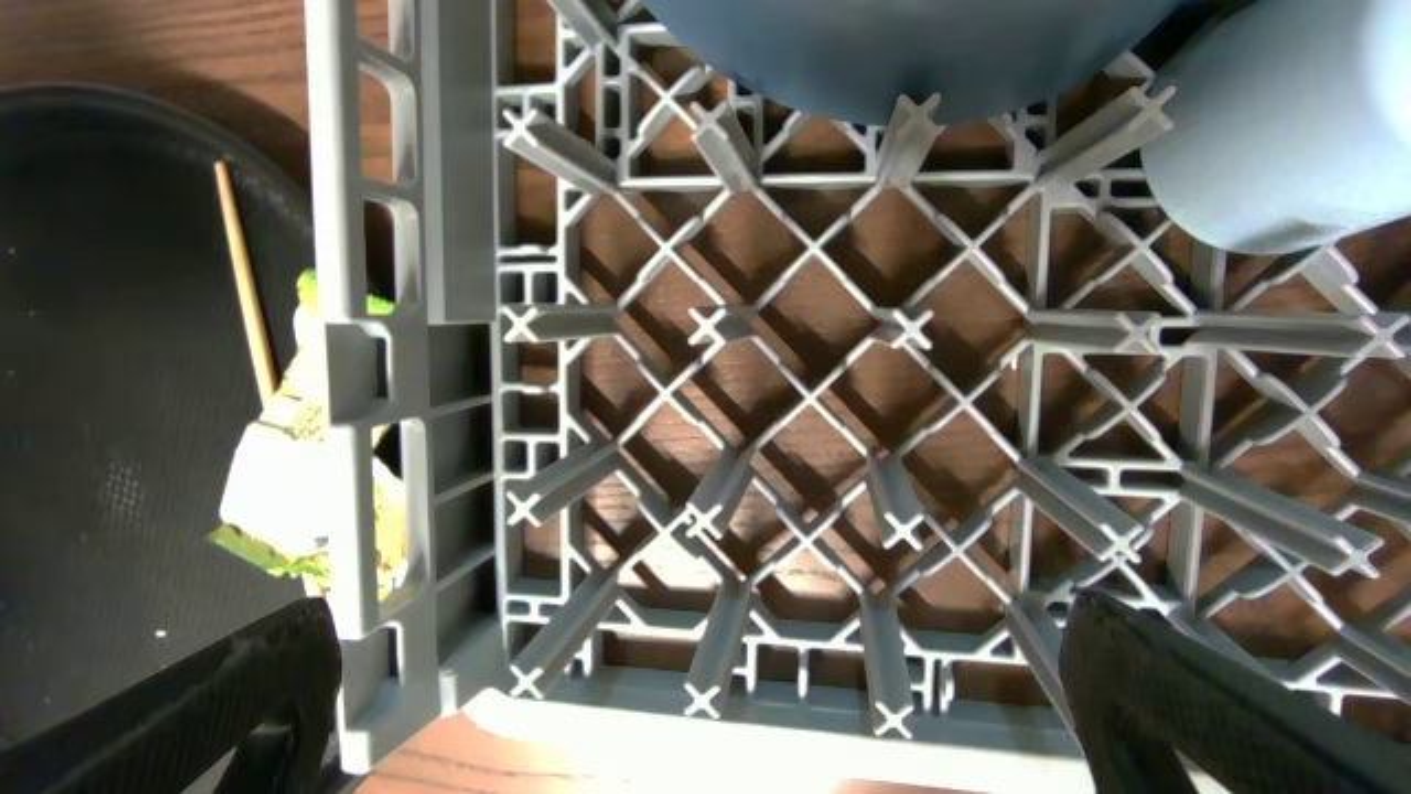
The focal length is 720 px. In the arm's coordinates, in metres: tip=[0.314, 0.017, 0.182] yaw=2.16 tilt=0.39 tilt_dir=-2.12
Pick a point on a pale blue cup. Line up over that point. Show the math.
Pale blue cup: at (1277, 153)
Going straight down, the gripper lands at: (784, 444)
Gap right in the image ≈ 0.127 m
Gap up in the image ≈ 0.089 m
Image right, in the arm's axes = (cos(yaw), sin(yaw)) = (cos(2.16), sin(2.16)) = (-0.556, 0.831)
Image up, in the arm's axes = (-sin(yaw), cos(yaw)) = (-0.831, -0.556)
Move = gap right · image right + gap up · image up = 0.127 · (-0.556, 0.831) + 0.089 · (-0.831, -0.556) = (-0.145, 0.056) m
Target = tip + move = (0.314, 0.017) + (-0.145, 0.056) = (0.169, 0.073) m
Length of the move = √((-0.145)² + 0.056²) = 0.155 m
Lined up before moving (within 0.02 m)? 0.155 ≥ 0.02, so no
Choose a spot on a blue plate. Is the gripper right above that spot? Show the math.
Blue plate: at (927, 45)
Going straight down, the gripper lands at: (784, 444)
Gap right in the image ≈ 0.040 m
Gap up in the image ≈ 0.115 m
Image right, in the arm's axes = (cos(yaw), sin(yaw)) = (cos(2.16), sin(2.16)) = (-0.556, 0.831)
Image up, in the arm's axes = (-sin(yaw), cos(yaw)) = (-0.831, -0.556)
Move = gap right · image right + gap up · image up = 0.040 · (-0.556, 0.831) + 0.115 · (-0.831, -0.556) = (-0.118, -0.031) m
Target = tip + move = (0.314, 0.017) + (-0.118, -0.031) = (0.196, -0.014) m
Length of the move = √((-0.118)² + (-0.031)²) = 0.122 m
Lined up (within 0.02 m)? 0.122 ≥ 0.02, so no
